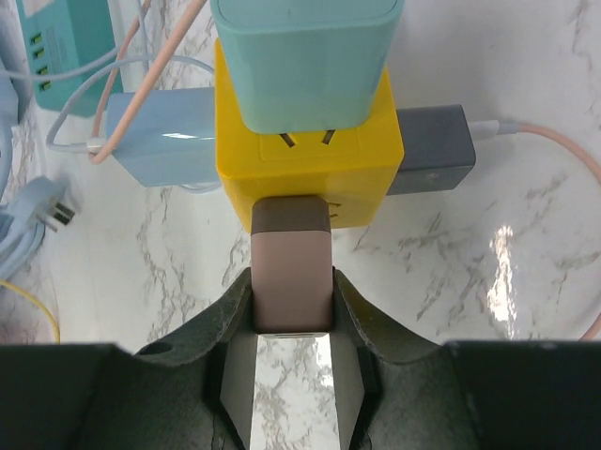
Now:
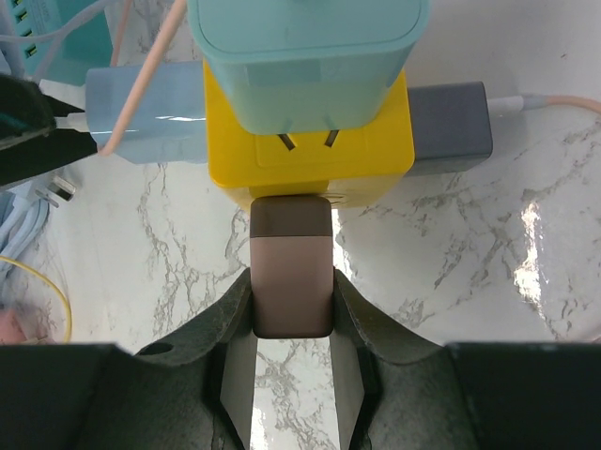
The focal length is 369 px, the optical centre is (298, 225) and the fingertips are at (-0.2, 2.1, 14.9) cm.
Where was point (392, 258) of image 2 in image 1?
[380, 291]
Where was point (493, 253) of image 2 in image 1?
[468, 290]
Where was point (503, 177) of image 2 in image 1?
[478, 224]
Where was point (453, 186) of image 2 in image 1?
[434, 229]
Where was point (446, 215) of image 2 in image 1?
[428, 254]
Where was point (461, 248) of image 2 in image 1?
[440, 285]
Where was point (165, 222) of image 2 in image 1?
[164, 250]
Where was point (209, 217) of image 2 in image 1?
[208, 246]
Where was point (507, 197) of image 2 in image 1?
[481, 240]
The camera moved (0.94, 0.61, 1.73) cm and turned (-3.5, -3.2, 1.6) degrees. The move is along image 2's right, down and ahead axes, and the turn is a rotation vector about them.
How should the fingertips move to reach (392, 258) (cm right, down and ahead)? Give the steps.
Same point in image 1: (380, 291)
Lens distortion: small, but the shift is too small to rely on once the turn is undone
Depth by eye ≈ 17.4 cm
Right of the camera = (x − centre x) × depth / focal length = (392 − 298) × 17.4 / 369 = 4.4 cm
Down from the camera = (y − centre y) × depth / focal length = (258 − 225) × 17.4 / 369 = 1.6 cm
From the fingertips = (right, down, depth) − fingertips = (4.4, 1.6, 17.4) − (-0.2, 2.1, 14.9) = (4.6, -0.5, 2.5) cm
Between the fingers? no
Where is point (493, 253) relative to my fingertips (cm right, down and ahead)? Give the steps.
Same point in image 1: (468, 290)
Lens distortion: small
Corrected for the turn = (468, 290) rotated by (3.5, 3.2, -1.6) degrees = (494, 263)
Shift in y = 263 − 253 = 10 px
Pixels from centre = 263 − 225 = 38 px
Depth = (focal length × move down − pixels from centre × move ahead) / shift = (369 × 0.61 − 38 × 1.73) / 10 = (225.09 − 65.74) / 10 = 159.35 / 10 = 15.9 cm
Right of the camera = (x − centre x) × depth / focal length = (493 − 298) × 15.9 / 369 = 8.4 cm
Down from the camera = (y − centre y) × depth / focal length = (253 − 225) × 15.9 / 369 = 1.2 cm
From the fingertips = (right, down, depth) − fingertips = (8.4, 1.2, 15.9) − (-0.2, 2.1, 14.9) = (8.6, -0.9, 1.0) cm
Between the fingers? no
